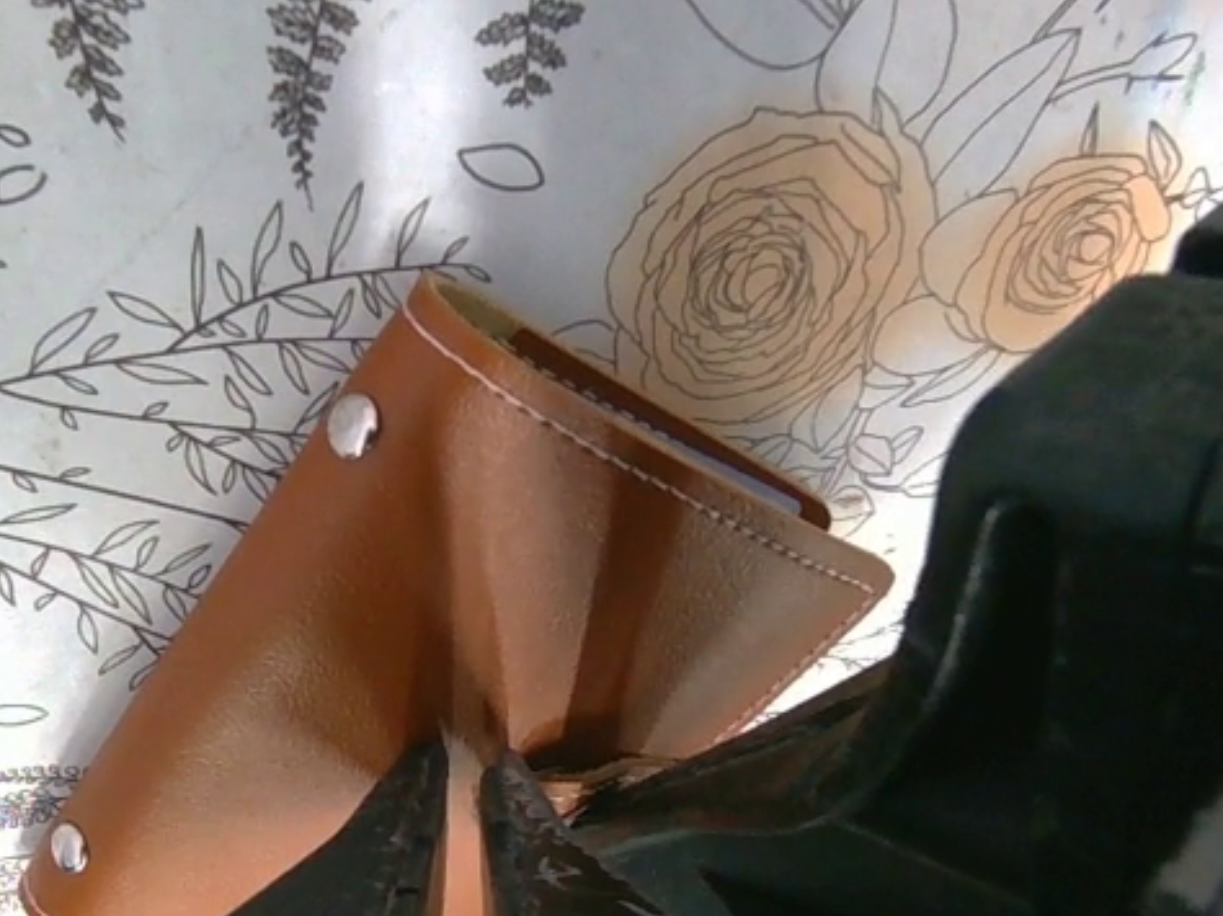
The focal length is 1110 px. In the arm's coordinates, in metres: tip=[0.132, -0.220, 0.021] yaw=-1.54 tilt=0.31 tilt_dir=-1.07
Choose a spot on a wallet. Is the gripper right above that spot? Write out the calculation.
Wallet: at (535, 576)
Spot straight below the gripper: (458, 765)
Gap right in the picture ≈ 0.008 m
Gap up in the picture ≈ 0.033 m
Picture right, in the arm's axes = (cos(yaw), sin(yaw)) = (cos(-1.54), sin(-1.54)) = (0.031, -1.000)
Picture up, in the arm's axes = (-sin(yaw), cos(yaw)) = (1.000, 0.031)
Move = gap right × picture right + gap up × picture up = 0.008 × (0.031, -1.000) + 0.033 × (1.000, 0.031) = (0.033, -0.007) m
Goal = tip + move = (0.132, -0.220) + (0.033, -0.007) = (0.165, -0.227) m
Length of the move = √(0.033² + (-0.007)²) = 0.034 m
Lined up (within 0.02 m)? 0.034 ≥ 0.02, so no
